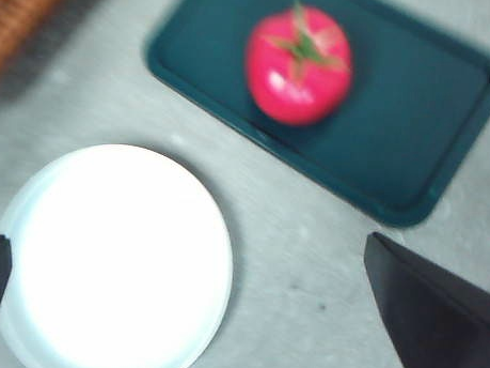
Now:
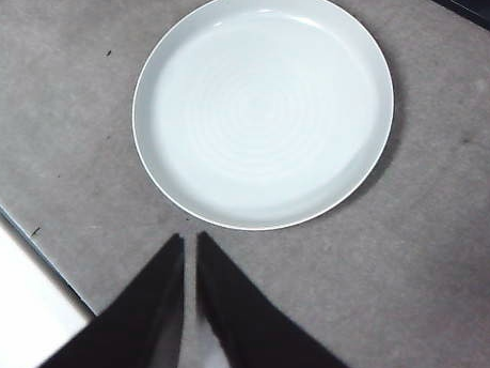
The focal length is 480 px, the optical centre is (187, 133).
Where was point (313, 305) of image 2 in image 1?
out of view
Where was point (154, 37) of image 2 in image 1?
[12, 188]
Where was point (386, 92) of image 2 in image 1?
[224, 249]
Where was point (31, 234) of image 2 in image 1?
out of view
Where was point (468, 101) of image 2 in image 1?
[293, 247]
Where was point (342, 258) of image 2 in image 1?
out of view
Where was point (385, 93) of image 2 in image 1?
[223, 250]
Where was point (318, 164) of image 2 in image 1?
[171, 318]
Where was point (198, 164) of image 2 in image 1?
[62, 325]
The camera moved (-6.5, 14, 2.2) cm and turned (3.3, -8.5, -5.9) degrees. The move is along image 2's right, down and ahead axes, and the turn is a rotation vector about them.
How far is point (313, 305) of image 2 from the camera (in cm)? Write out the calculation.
Same point in image 1: out of view, so can't triangulate
Estimated depth ≈ 31.0 cm
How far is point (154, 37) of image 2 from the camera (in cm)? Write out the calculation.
Same point in image 1: (12, 188)
Lens distortion: small
Corrected for the turn = (12, 188) rotated by (-3.3, 8.5, 5.9) degrees = (82, 199)
Disparity in y = 199 - 37 = 162 px
Pixels from centre = 199 - 133 = 66 px
Depth = (focal length * move down - pixels from centre * move ahead) / disparity = (480 * 14 - 66 * 2.2) / 162 = (6720 - 145.2) / 162 = 6574.8 / 162 = 40.6 cm
